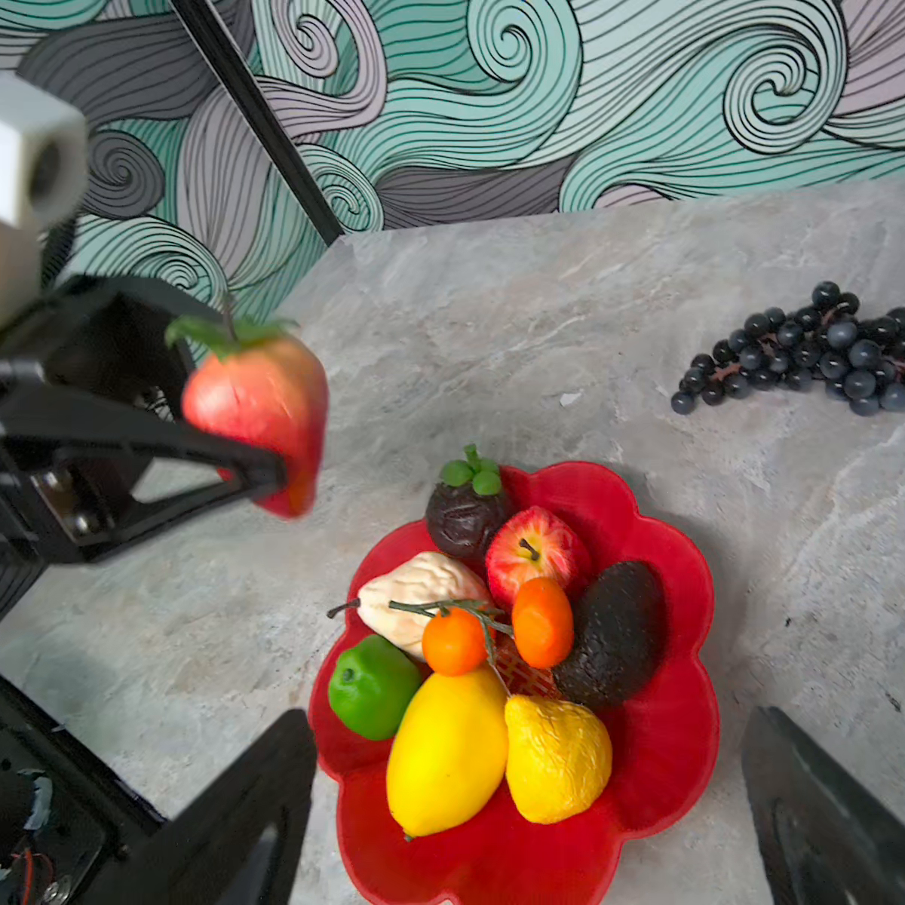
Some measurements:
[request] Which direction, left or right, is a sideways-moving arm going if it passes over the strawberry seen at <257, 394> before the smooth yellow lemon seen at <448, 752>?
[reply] right
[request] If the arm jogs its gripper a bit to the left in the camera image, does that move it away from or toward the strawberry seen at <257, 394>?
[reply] toward
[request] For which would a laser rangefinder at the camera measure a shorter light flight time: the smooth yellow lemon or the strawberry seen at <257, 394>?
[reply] the strawberry
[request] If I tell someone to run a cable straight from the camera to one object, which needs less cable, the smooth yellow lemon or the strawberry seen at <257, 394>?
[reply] the strawberry
